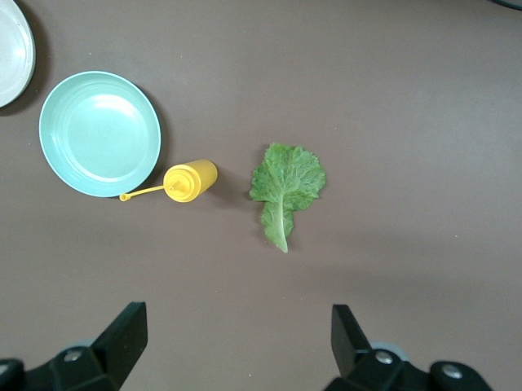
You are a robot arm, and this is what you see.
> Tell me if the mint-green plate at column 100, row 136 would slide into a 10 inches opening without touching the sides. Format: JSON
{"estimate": true}
